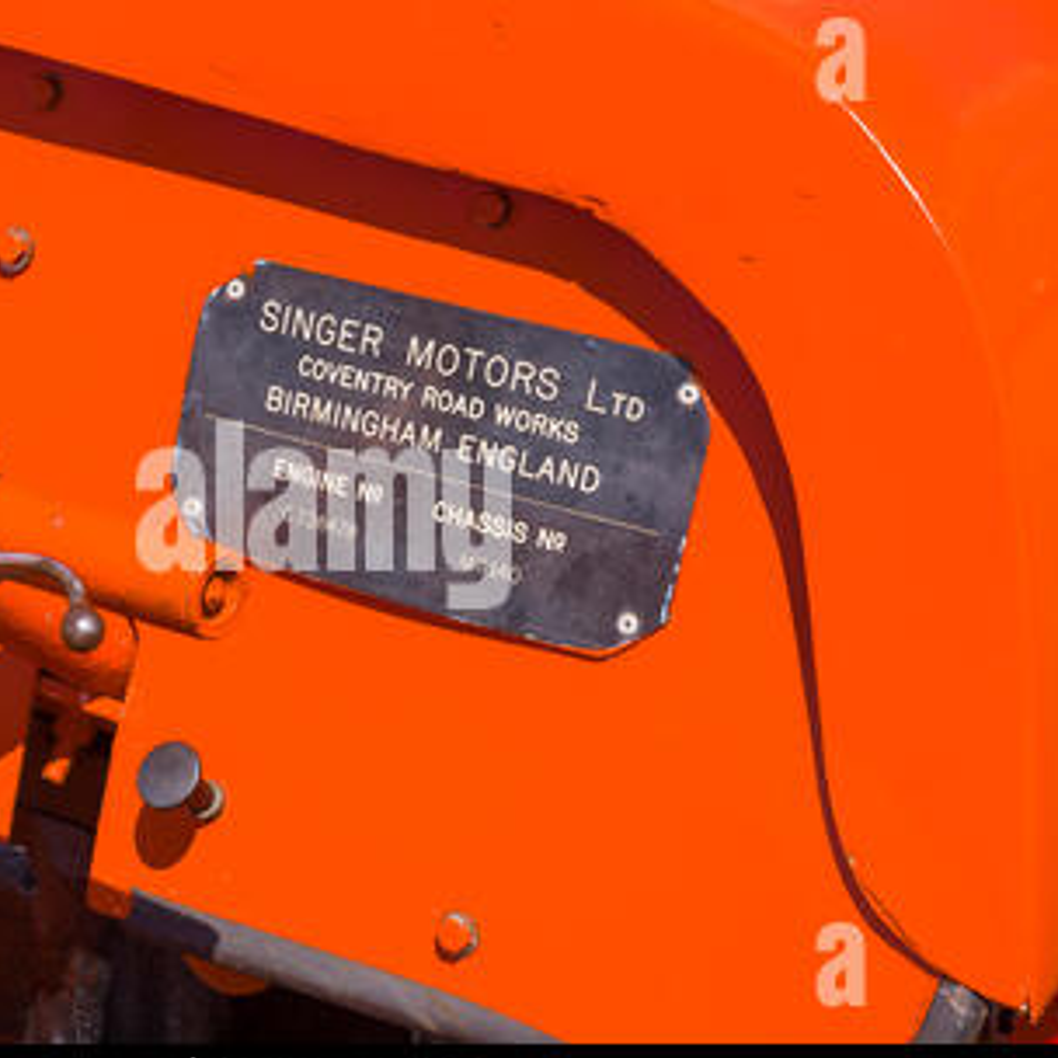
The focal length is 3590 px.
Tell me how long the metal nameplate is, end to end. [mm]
I'd put the metal nameplate at 123mm.

